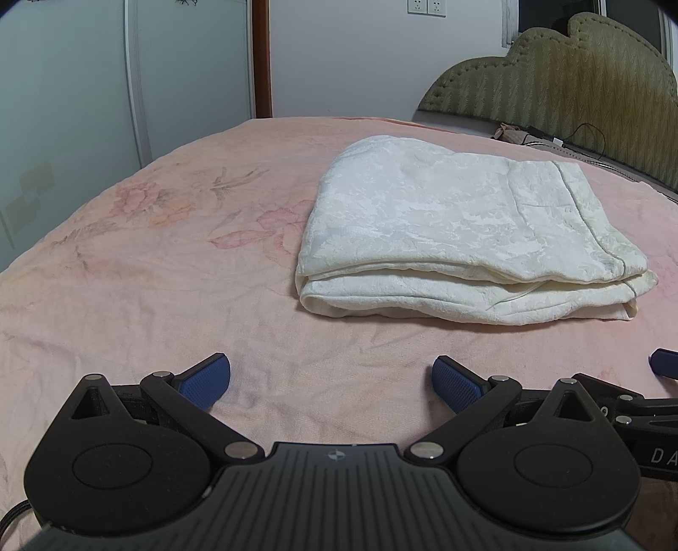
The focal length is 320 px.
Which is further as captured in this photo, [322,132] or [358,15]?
[358,15]

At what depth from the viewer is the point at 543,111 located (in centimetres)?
105.0

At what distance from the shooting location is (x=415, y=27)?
3.349ft

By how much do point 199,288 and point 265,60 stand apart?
4.589 ft

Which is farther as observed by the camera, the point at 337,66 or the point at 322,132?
the point at 337,66

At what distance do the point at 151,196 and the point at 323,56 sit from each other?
121.3 cm

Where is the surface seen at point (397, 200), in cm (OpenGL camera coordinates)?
(5.7, 8.9, -30.7)

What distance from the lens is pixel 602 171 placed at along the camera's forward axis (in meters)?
0.578

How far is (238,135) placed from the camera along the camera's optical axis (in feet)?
1.916

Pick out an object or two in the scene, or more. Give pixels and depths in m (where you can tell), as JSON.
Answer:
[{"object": "green padded headboard", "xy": [572, 85], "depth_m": 0.933}, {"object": "dark cable", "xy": [589, 136]}, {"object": "pink bed", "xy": [148, 271], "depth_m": 0.282}]

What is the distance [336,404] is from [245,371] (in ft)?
0.211

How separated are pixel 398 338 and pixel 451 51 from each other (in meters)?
1.421

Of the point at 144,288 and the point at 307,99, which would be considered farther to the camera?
the point at 307,99

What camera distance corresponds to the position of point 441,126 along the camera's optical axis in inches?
49.70

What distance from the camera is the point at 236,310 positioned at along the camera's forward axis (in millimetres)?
243

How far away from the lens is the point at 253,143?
21.11 inches

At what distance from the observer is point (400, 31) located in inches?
41.18

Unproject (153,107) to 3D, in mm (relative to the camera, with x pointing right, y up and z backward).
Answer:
(-550, 539, -720)
